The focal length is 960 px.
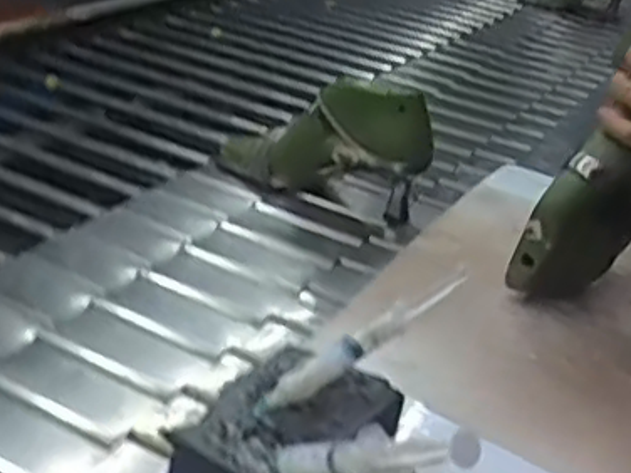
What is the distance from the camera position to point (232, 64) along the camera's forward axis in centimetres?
151.6

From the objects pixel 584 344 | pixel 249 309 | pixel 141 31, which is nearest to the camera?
pixel 584 344

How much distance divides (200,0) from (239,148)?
0.762 m

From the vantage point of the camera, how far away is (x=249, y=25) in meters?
1.740

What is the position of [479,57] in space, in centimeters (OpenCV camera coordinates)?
(28.7, -31.4, 170.3)

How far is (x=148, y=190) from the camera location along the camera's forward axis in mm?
1003

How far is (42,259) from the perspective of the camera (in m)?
0.816

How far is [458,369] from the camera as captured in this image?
2.177ft

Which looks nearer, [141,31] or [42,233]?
[42,233]

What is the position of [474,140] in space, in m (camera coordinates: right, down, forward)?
(0.209, -0.127, 1.277)

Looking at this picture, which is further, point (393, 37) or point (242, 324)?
point (393, 37)

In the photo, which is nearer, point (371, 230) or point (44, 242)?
point (44, 242)

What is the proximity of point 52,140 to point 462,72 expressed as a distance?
76.0cm

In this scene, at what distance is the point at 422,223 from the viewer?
1062 millimetres

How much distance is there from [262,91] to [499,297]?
69.3 centimetres

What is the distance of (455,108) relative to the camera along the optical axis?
1.430 metres

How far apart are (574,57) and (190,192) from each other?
1.030 meters

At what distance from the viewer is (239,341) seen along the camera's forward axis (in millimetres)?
755

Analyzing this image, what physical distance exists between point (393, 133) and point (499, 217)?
0.485 feet

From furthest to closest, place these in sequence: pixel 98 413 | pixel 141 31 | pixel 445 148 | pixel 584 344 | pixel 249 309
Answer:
pixel 141 31
pixel 445 148
pixel 249 309
pixel 584 344
pixel 98 413

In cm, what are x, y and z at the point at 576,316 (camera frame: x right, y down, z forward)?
(20.7, 6.3, 76.6)

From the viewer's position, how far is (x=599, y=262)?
79.6cm

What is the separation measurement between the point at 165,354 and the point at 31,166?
36.3 cm
